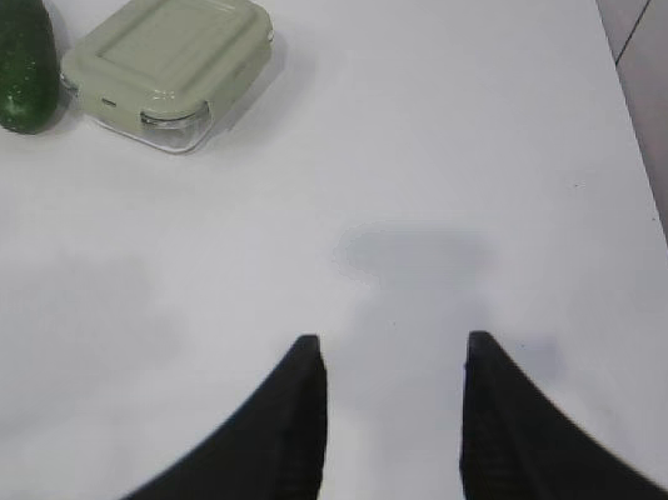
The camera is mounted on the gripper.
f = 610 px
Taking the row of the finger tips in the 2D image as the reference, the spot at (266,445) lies below it.
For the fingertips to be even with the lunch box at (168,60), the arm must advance 323 millimeters.
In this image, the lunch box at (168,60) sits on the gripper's left.
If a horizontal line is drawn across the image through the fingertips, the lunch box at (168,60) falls above it.
